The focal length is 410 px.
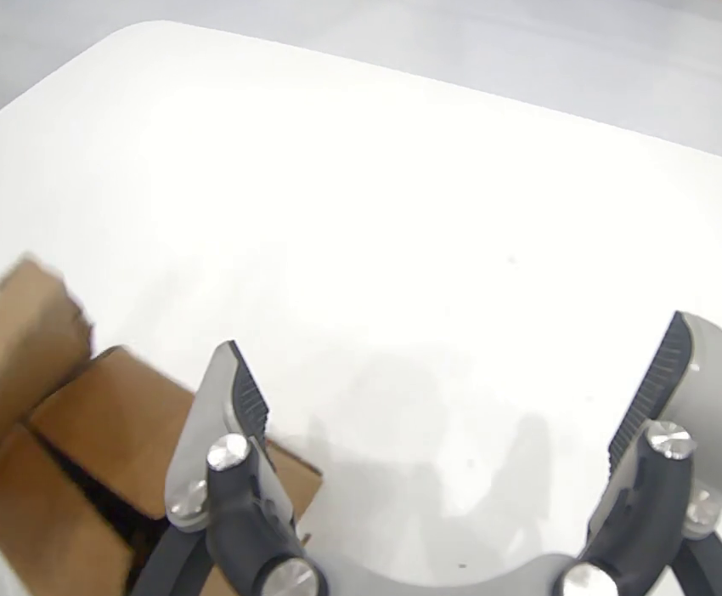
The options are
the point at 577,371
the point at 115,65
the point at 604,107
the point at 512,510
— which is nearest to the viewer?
the point at 512,510

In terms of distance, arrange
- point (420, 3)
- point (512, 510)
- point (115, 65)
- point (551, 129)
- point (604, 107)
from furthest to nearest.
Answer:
point (420, 3) → point (604, 107) → point (115, 65) → point (551, 129) → point (512, 510)

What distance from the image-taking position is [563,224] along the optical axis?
0.929 feet

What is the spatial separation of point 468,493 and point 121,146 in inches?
15.74

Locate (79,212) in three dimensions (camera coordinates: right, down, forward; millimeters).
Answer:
(-215, -66, 348)

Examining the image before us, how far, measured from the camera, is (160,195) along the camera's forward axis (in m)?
0.348

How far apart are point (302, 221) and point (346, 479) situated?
186 millimetres

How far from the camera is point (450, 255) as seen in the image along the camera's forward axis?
0.281 meters

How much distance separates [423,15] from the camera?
6.259 feet

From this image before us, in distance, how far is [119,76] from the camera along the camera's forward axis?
1.511ft

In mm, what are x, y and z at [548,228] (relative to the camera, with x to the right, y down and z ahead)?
(139, -53, 284)

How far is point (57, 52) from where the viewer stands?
6.839 ft

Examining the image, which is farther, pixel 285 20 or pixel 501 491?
pixel 285 20

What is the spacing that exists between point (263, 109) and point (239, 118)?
0.93 inches

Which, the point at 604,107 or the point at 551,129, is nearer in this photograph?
the point at 551,129

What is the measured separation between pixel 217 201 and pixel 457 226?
18.6cm

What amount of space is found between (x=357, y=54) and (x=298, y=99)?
160.5cm

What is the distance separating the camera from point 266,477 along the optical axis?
0.282 feet

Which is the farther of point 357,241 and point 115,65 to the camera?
point 115,65

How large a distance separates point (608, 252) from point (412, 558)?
0.231 metres

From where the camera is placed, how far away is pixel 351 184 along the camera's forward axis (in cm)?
33.1

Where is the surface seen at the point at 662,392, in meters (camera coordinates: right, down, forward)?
(0.061, 0.019, 0.073)

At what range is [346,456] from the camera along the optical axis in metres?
0.216
